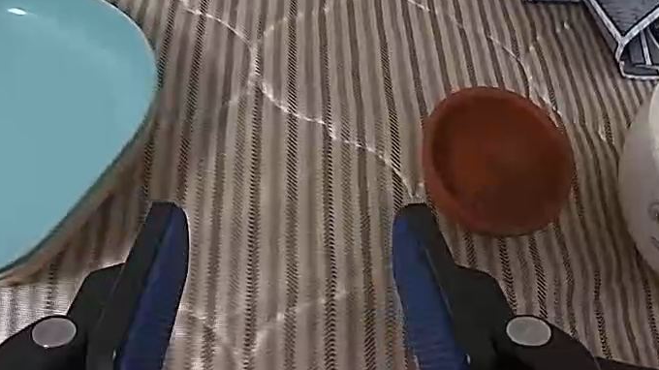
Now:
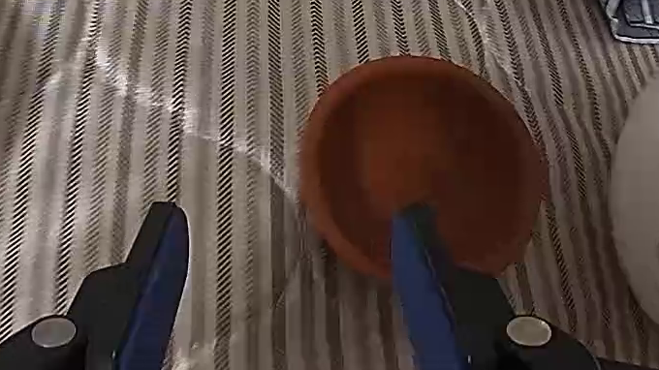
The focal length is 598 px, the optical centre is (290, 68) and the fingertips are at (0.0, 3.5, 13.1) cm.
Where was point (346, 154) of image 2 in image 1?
[443, 158]
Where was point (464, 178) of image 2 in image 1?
[521, 174]
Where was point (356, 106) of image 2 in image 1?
[448, 122]
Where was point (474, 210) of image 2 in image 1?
[527, 196]
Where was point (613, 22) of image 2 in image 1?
[621, 64]
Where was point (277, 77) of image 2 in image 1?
[392, 102]
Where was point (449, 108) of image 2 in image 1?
[510, 125]
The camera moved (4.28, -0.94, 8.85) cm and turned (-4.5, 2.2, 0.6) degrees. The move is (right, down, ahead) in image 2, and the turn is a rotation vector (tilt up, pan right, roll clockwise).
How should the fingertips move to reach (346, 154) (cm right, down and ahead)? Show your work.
Match in image 1: (443, 158)
Lens distortion: too large to triangulate
Depth by eye ~ 17.5 cm
Right of the camera = (x - centre x) * depth / focal length = (346 - 290) * 17.5 / 598 = 1.6 cm
Down from the camera = (y - centre y) * depth / focal length = (154 - 68) * 17.5 / 598 = 2.5 cm
From the fingertips = (right, down, depth) - fingertips = (1.6, 2.5, 17.5) - (0.0, 3.5, 13.1) = (1.6, -1.0, 4.4) cm
Would closing now pinch that exact spot? no
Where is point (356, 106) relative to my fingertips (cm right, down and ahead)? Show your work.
Match in image 1: (448, 122)
Lens distortion: too large to triangulate
Depth by eye ~ 17.5 cm
Right of the camera = (x - centre x) * depth / focal length = (356 - 290) * 17.5 / 598 = 1.9 cm
Down from the camera = (y - centre y) * depth / focal length = (106 - 68) * 17.5 / 598 = 1.1 cm
From the fingertips = (right, down, depth) - fingertips = (1.9, 1.1, 17.5) - (0.0, 3.5, 13.1) = (1.9, -2.4, 4.4) cm
Would closing now pinch that exact spot? no
